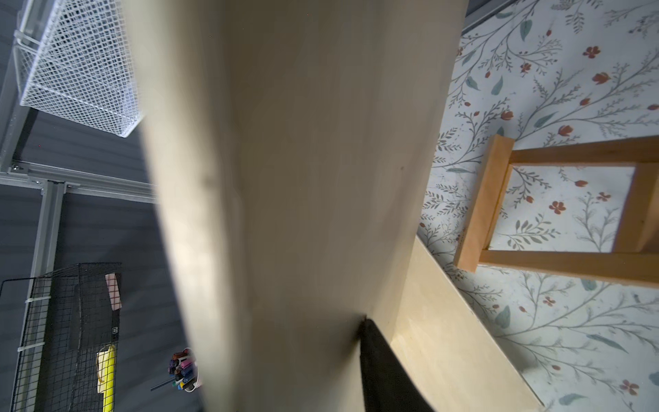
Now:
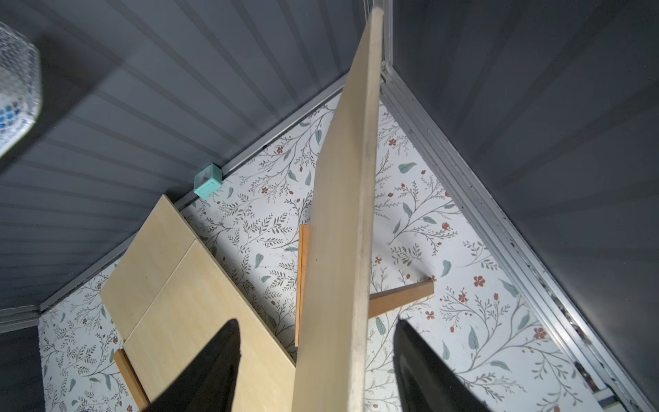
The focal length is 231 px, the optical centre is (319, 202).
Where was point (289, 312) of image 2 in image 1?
[442, 239]
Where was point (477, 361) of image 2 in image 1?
out of view
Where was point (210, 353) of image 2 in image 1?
on the gripper
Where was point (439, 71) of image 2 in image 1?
out of view
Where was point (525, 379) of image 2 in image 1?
out of view
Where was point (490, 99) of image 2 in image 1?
out of view
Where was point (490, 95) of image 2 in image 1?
out of view
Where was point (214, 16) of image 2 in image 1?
out of view
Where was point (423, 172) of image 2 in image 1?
out of view
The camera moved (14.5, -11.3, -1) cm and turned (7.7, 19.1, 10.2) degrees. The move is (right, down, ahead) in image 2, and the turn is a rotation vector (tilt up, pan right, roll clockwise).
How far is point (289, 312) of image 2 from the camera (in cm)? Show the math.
Same point in image 1: (442, 239)
Lens distortion: small, but non-square pixels can throw off triangulation
Depth by eye ≈ 45.3 cm
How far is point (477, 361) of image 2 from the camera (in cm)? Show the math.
Same point in image 1: out of view, so can't triangulate
Depth by eye ≈ 35.4 cm
